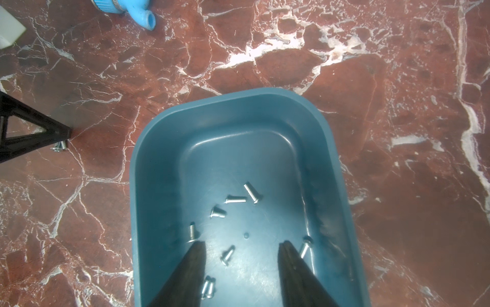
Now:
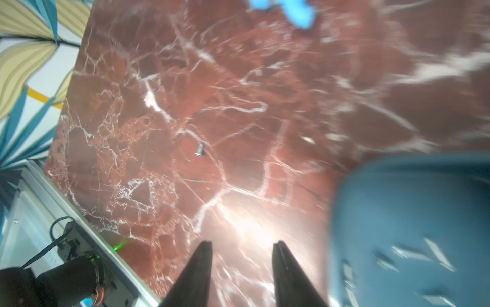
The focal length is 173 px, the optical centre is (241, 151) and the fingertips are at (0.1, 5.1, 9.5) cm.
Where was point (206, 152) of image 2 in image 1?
[65, 147]
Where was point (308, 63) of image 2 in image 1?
[155, 56]
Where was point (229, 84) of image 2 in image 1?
[88, 79]
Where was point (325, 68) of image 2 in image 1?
[168, 60]
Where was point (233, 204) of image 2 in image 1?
[93, 195]
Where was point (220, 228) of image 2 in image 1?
[80, 224]
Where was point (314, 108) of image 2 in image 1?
[161, 93]
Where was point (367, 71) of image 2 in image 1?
[198, 61]
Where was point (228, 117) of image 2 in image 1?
[88, 109]
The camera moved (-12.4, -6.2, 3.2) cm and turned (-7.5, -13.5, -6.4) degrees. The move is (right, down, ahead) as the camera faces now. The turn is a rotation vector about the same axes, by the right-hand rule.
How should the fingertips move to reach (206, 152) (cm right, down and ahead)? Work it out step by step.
Same point in image 1: (65, 147)
Lens distortion: small
With the camera's turn undone = (65, 147) rotated by (7.5, 13.5, 6.4) degrees = (133, 112)
Disparity in x = 133 - 206 = -73 px
Pixels from centre = 133 - 241 = -108 px
Depth = (focal length * move right - pixels from centre * move ahead) / disparity = (173 * (-12.4) - (-108) * 3.2) / (-73) = (-2145.2 - (-345.6)) / (-73) = -1799.6 / (-73) = 24.7 cm
Right of the camera = (x - centre x) * depth / focal length = (206 - 241) * 24.7 / 173 = -5.0 cm
Down from the camera = (y - centre y) * depth / focal length = (152 - 151) * 24.7 / 173 = 0.1 cm
Offset = (right, down, depth) - fingertips = (-5.0, 0.1, 24.7) - (0.1, 5.1, 9.5) = (-5.1, -5.0, 15.2) cm
Between the fingers? no
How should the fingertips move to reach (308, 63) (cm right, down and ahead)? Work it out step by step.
Same point in image 1: (155, 56)
Lens distortion: small
With the camera's turn undone = (155, 56) rotated by (7.5, 13.5, 6.4) degrees = (208, 26)
Disparity in x = 208 - 308 = -100 px
Pixels from centre = 208 - 241 = -33 px
Depth = (focal length * move right - pixels from centre * move ahead) / disparity = (173 * (-12.4) - (-33) * 3.2) / (-100) = (-2145.2 - (-105.6)) / (-100) = -2039.6 / (-100) = 20.4 cm
Right of the camera ≈ 8.0 cm
Down from the camera ≈ -9.7 cm
Offset = (right, down, depth) - fingertips = (8.0, -9.7, 20.4) - (0.1, 5.1, 9.5) = (7.9, -14.8, 10.9) cm
Between the fingers? no
